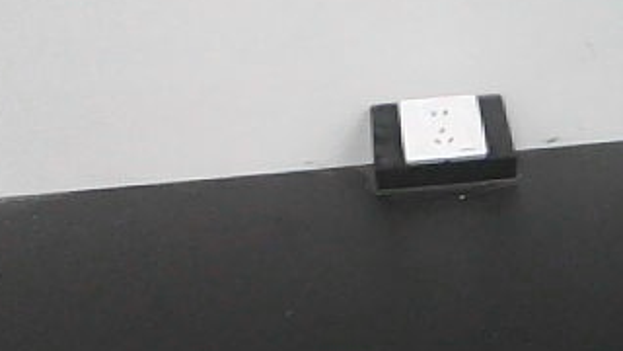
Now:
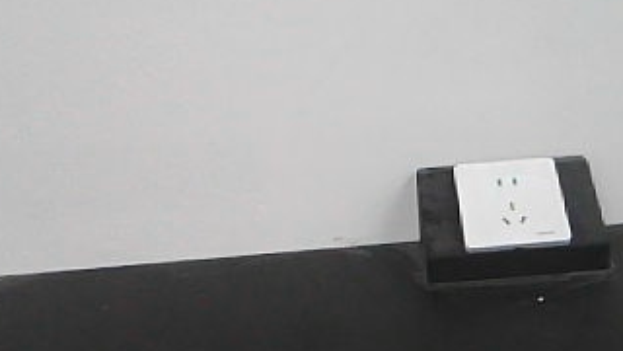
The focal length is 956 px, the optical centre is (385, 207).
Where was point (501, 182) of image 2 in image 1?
[435, 113]
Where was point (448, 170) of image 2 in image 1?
[394, 106]
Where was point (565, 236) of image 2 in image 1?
[482, 152]
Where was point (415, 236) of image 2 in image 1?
[369, 159]
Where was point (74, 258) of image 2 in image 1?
[99, 178]
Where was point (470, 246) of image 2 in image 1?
[409, 160]
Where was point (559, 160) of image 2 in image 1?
[481, 97]
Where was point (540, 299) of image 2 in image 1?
[462, 197]
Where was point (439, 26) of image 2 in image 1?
out of view
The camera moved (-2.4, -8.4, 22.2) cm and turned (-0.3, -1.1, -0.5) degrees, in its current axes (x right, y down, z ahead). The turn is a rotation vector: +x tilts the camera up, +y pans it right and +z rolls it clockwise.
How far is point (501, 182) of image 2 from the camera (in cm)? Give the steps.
Match in image 1: (435, 113)
Lens distortion: small
Without the rotation = (435, 113) rotated by (0.3, 1.1, 0.5) degrees = (454, 108)
Shift in y = 108 - 182 = -74 px
Pixels from centre = 108 - 207 = -99 px
Depth = (focal length · move down - pixels from centre · move ahead) / shift = (956 · (-8.4) - (-99) · 22.2) / (-74) = (-8030.4 - (-2197.8)) / (-74) = -5832.6 / (-74) = 78.8 cm
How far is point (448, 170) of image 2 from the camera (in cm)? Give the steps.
Match in image 1: (394, 106)
Lens distortion: small
Without the rotation = (394, 106) rotated by (0.3, 1.1, 0.5) degrees = (413, 101)
Shift in y = 101 - 170 = -69 px
Pixels from centre = 101 - 207 = -106 px
Depth = (focal length · move down - pixels from centre · move ahead) / shift = (956 · (-8.4) - (-106) · 22.2) / (-69) = (-8030.4 - (-2353.2)) / (-69) = -5677.2 / (-69) = 82.3 cm
